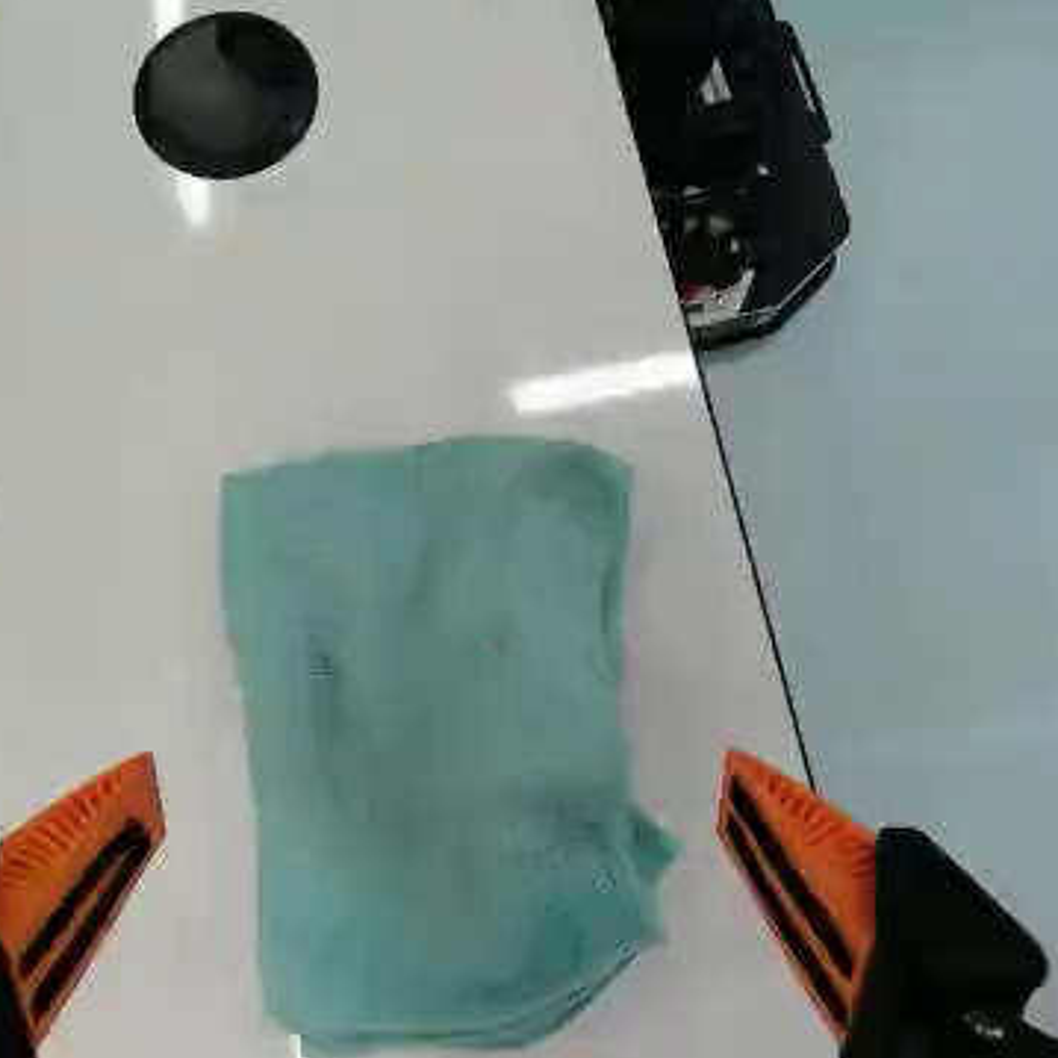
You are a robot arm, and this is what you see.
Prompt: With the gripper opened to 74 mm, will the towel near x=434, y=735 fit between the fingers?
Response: no

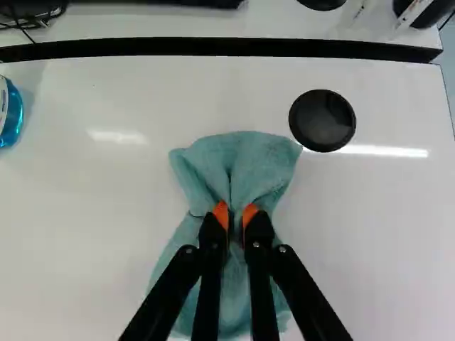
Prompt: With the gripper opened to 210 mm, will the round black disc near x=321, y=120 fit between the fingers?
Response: yes

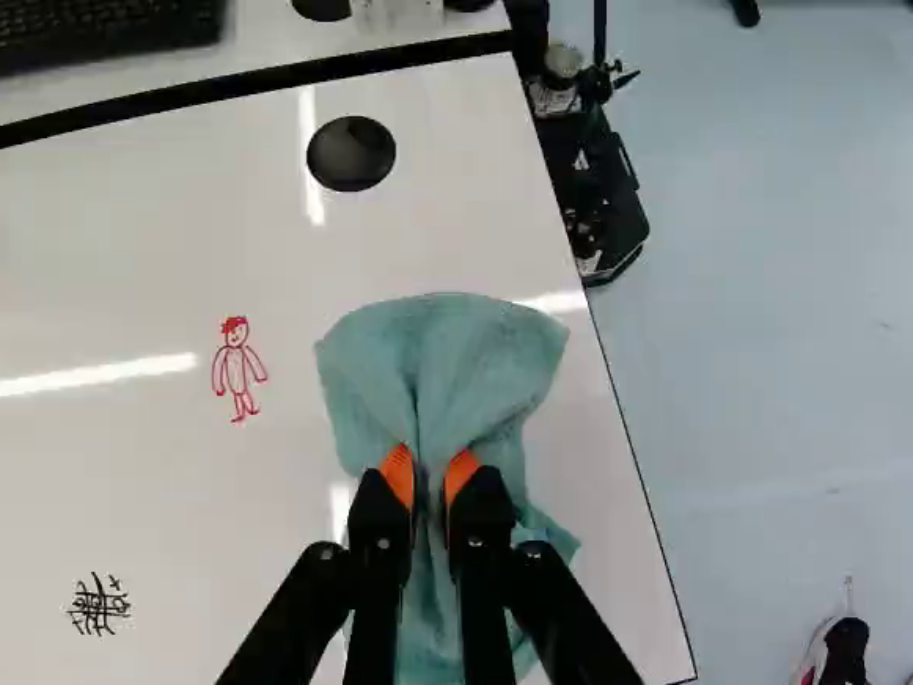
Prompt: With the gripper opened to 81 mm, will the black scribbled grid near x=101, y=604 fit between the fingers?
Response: yes

